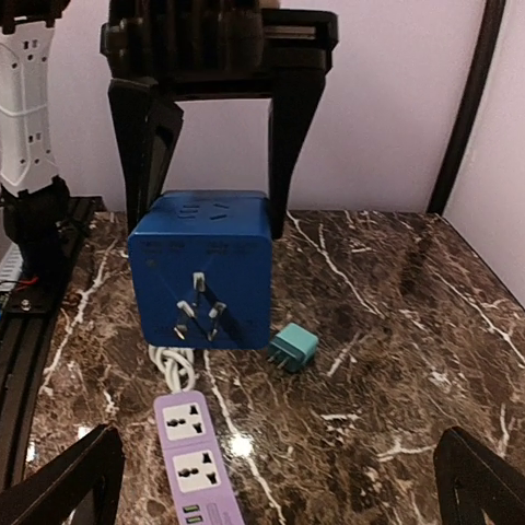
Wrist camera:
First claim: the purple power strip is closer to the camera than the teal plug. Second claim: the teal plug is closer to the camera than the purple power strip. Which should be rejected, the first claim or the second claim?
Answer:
The second claim
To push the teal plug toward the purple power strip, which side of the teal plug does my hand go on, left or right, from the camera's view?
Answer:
Right
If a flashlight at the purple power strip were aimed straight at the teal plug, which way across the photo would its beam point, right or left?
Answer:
Right
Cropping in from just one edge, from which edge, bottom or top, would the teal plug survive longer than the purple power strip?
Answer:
Bottom
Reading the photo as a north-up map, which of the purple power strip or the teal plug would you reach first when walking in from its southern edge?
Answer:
The purple power strip
